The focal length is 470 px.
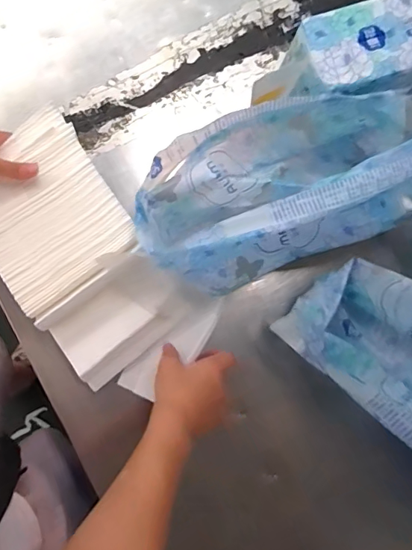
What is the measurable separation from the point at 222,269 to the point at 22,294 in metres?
0.22

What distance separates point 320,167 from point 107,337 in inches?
12.69

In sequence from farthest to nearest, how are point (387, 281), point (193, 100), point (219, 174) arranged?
point (193, 100), point (387, 281), point (219, 174)

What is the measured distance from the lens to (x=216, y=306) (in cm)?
59.1

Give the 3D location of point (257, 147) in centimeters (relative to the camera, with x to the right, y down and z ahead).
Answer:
(5.6, -14.8, 53.2)

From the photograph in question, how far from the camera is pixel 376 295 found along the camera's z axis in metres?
0.56

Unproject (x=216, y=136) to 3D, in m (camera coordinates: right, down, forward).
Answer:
(0.010, -0.158, 0.517)

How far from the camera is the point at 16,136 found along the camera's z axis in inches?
19.89

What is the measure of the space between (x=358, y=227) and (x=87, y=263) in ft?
0.98

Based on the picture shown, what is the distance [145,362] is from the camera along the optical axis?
591 millimetres

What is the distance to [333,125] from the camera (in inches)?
20.36

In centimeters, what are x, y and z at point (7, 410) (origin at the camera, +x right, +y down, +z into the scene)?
(-52.5, 34.8, 121.9)

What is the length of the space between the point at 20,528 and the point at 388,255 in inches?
20.98

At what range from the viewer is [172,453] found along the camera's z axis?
444mm

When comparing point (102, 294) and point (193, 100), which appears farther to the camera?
point (193, 100)

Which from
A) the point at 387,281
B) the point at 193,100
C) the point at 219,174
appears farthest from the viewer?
the point at 193,100

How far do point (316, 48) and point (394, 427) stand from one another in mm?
387

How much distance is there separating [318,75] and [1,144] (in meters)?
0.36

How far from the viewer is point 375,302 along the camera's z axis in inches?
22.44

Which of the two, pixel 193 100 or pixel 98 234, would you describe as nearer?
pixel 98 234

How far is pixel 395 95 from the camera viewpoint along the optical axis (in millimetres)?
499

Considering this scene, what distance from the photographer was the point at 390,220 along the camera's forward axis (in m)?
0.53
